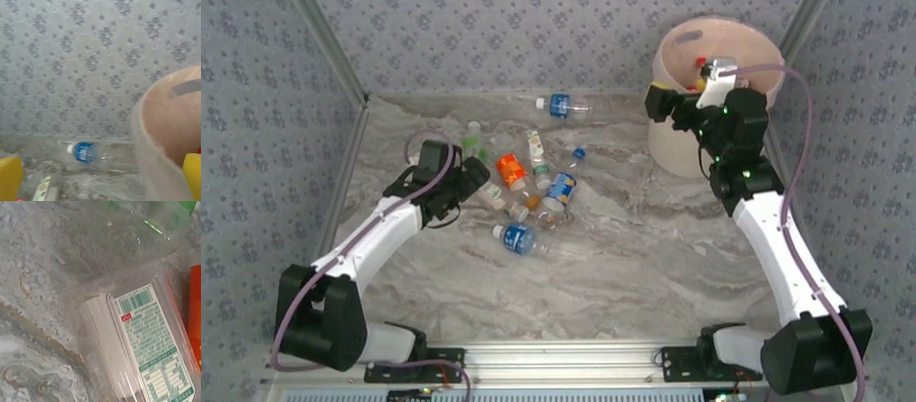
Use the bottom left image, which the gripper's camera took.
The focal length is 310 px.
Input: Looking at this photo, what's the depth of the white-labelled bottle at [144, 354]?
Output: 0.166 metres
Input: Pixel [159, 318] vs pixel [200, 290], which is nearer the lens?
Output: pixel [159, 318]
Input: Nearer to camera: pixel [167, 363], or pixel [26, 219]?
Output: pixel [167, 363]
